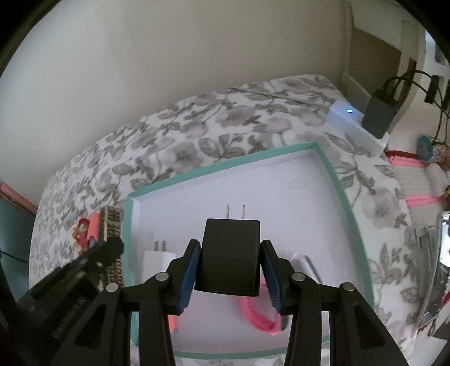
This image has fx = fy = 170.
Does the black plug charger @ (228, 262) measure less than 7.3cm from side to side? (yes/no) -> Yes
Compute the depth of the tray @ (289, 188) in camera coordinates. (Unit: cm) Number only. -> 21.4
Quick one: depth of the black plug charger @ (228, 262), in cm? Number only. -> 10.3
